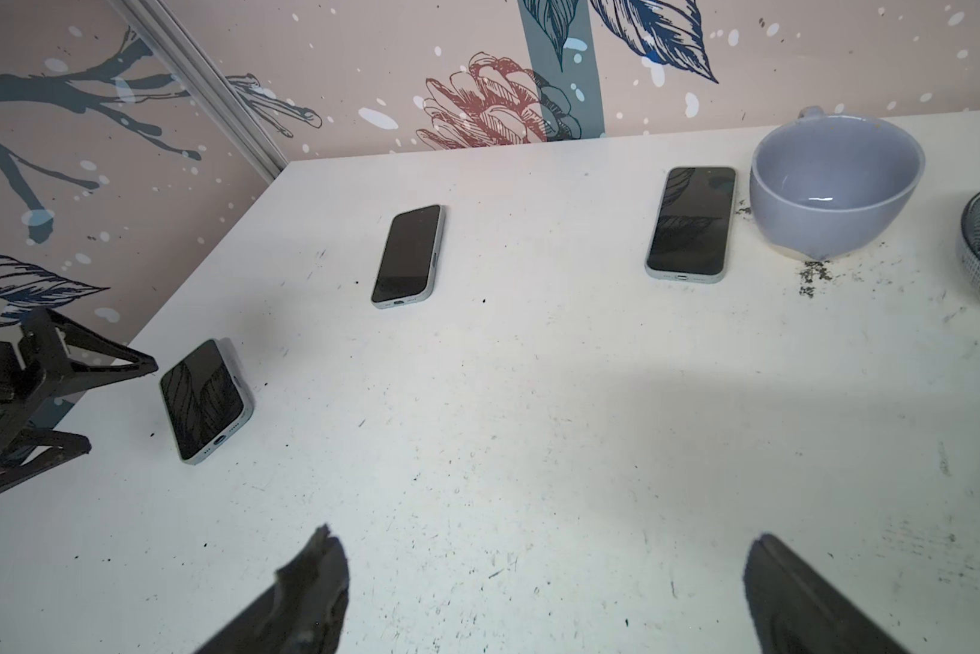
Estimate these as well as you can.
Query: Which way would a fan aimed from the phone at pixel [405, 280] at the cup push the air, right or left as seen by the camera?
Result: right
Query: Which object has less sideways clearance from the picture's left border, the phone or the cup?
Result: the phone
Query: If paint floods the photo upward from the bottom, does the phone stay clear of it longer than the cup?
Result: no
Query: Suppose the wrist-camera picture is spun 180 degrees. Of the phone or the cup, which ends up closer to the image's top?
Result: the phone
